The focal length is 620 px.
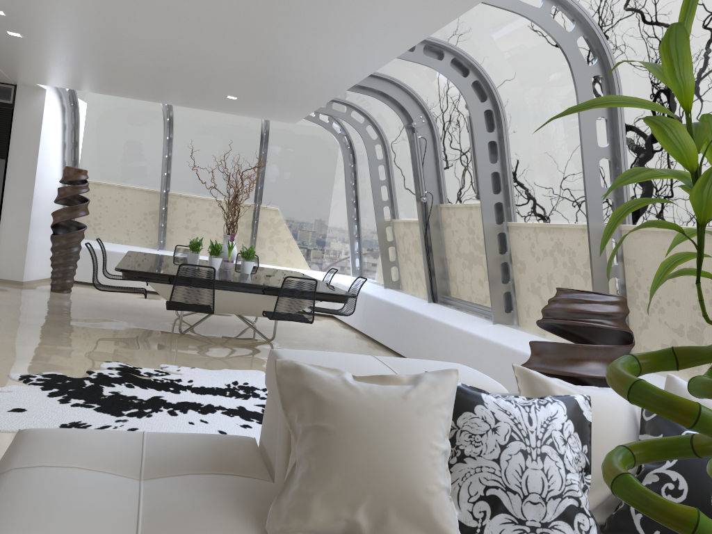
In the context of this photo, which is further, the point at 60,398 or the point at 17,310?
the point at 17,310

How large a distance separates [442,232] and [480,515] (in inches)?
227

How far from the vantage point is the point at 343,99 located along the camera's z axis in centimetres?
845

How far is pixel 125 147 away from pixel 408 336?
594 cm

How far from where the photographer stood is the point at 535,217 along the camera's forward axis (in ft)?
18.6

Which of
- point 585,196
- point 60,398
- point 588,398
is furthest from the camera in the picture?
point 585,196

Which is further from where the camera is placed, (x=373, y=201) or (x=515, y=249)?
(x=373, y=201)

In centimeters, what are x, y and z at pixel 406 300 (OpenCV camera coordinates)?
(65, 43, 793)

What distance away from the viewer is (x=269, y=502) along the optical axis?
1.94 m

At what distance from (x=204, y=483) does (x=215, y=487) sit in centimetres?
6

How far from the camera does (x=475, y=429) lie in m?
1.95

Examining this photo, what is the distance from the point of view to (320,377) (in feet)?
6.31

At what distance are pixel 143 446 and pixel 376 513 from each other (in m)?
0.99

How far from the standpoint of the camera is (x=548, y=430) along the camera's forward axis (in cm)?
197

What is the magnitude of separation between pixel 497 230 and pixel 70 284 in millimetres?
6322

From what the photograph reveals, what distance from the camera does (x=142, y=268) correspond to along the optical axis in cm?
624

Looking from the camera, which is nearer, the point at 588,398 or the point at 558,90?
the point at 588,398

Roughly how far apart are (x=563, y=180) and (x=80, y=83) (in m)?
6.44

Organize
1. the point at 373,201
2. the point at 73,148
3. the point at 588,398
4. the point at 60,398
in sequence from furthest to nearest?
1. the point at 73,148
2. the point at 373,201
3. the point at 60,398
4. the point at 588,398

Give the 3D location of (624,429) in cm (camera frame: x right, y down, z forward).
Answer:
(96, 58, 221)

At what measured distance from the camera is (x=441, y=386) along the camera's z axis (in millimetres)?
1955

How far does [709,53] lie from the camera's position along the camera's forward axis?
368cm

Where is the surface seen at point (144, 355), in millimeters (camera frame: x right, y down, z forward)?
(-1976, 830, 5775)
